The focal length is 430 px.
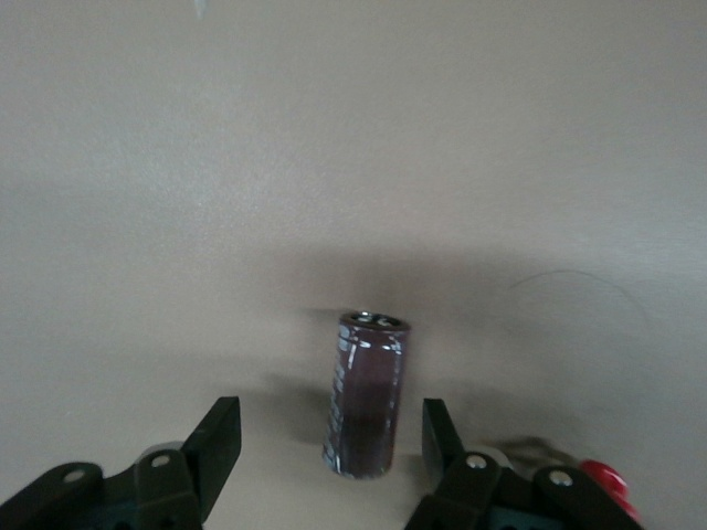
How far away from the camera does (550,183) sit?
0.609 feet

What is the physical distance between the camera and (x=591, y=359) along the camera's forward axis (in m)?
0.191

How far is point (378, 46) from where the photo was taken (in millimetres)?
182

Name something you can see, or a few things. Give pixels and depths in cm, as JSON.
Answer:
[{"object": "upright electrolytic capacitor", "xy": [368, 394], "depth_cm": 16.8}]

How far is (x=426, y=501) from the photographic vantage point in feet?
0.292

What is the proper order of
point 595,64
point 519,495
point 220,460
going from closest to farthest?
1. point 519,495
2. point 220,460
3. point 595,64

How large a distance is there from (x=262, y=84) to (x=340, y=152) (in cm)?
4.5

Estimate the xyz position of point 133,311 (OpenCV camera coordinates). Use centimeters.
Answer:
(-10.1, 1.9, 19.2)

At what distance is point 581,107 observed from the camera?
18.3 centimetres

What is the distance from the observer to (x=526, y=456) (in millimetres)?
194

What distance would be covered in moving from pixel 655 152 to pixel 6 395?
0.311 m

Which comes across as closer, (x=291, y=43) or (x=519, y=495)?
(x=519, y=495)

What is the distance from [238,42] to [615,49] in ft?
0.531

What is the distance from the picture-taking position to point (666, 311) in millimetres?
189

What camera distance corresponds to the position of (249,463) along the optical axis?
0.196 metres

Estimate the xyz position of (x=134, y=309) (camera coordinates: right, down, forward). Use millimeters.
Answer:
(-100, 18, 192)

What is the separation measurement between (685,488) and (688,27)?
0.667ft

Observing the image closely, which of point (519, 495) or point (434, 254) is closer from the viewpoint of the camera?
point (519, 495)
